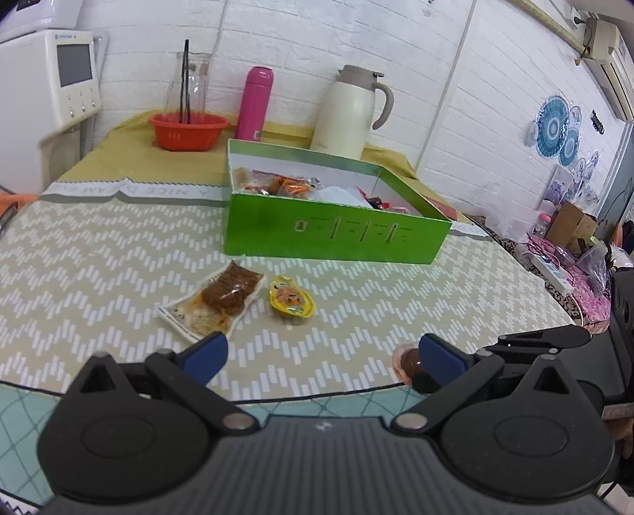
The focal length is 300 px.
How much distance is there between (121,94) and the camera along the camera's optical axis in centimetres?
50.5

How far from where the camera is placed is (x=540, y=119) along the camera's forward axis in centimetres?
90.2

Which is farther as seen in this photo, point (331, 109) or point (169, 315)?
point (331, 109)

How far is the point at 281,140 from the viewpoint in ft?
2.363

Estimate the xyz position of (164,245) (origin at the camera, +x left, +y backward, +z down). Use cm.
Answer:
(16.6, -27.0, -1.8)

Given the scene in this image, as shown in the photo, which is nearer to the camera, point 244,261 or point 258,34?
point 244,261

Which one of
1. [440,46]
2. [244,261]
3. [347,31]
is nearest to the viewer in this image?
[244,261]

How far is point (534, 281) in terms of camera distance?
0.486m

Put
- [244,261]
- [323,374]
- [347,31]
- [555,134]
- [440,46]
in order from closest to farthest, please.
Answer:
[323,374] < [244,261] < [347,31] < [440,46] < [555,134]

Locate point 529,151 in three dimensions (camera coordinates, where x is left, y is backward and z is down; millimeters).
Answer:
(-881, -994, -484)

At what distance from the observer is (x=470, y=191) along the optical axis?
1027 mm

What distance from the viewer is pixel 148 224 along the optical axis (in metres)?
0.292

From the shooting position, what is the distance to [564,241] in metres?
1.188

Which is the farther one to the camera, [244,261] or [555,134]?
[555,134]

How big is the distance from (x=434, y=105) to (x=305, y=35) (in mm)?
446

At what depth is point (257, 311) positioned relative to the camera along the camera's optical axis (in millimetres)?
240

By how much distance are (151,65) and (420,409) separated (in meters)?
0.800

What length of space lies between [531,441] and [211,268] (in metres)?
0.272

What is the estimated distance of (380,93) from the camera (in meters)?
0.722

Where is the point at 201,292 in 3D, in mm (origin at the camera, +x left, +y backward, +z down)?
(102, -226, 24)

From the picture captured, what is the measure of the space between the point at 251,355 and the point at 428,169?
2.960 feet

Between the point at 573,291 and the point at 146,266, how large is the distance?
1174 mm

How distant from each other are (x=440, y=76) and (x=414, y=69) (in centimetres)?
10.1
